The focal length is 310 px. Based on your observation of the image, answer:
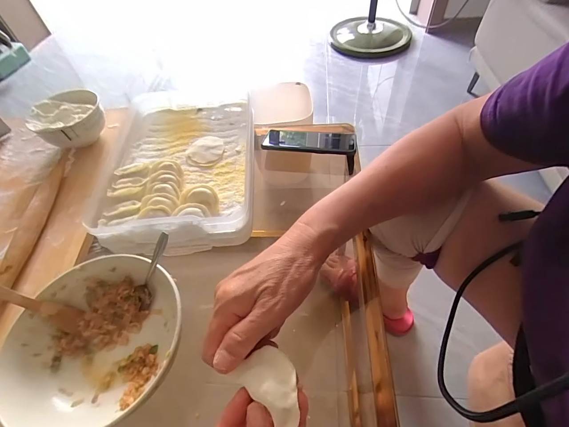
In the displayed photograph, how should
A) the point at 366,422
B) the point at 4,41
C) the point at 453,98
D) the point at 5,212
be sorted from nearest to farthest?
the point at 5,212 < the point at 366,422 < the point at 453,98 < the point at 4,41

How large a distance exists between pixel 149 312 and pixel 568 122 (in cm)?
44.5

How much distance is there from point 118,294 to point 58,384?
10.5 cm

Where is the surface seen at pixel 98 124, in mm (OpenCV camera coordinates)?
(-348, -165, 569)

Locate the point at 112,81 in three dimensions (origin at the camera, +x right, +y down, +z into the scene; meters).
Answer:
(-0.968, -0.743, 1.715)

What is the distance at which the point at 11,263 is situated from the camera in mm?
409

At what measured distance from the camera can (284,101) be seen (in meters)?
1.049

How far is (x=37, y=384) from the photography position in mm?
314

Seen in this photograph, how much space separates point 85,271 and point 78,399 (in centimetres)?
13.6

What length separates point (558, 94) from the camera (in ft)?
0.725

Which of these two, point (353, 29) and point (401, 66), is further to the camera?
point (353, 29)

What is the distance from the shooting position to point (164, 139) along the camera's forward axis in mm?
546

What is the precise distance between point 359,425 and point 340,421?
0.137 ft

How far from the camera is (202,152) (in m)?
0.502

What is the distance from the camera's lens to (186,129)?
55.5 centimetres

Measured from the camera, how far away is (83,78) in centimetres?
177.1

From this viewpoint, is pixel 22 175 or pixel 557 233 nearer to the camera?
pixel 557 233

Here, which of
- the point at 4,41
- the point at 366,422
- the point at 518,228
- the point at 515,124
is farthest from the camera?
the point at 4,41

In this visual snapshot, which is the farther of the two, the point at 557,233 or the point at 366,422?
the point at 366,422

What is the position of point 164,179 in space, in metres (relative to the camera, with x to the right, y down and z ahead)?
(-0.178, -0.051, 0.454)

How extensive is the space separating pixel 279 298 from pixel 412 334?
0.682m

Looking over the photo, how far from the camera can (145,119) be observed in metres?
0.590

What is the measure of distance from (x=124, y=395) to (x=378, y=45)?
6.568 feet
